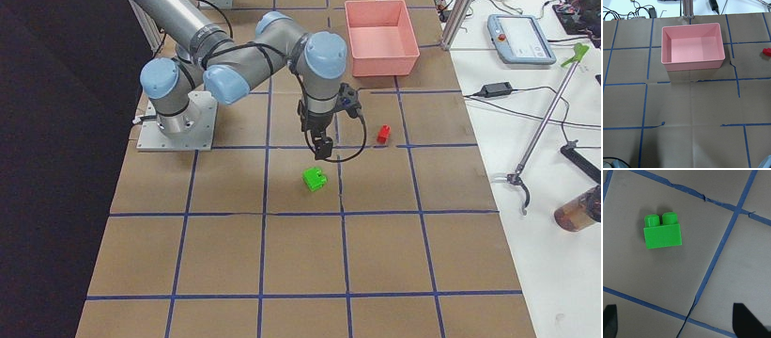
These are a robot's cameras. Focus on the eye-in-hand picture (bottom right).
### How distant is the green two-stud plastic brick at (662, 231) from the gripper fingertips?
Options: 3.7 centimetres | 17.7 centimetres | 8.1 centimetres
17.7 centimetres

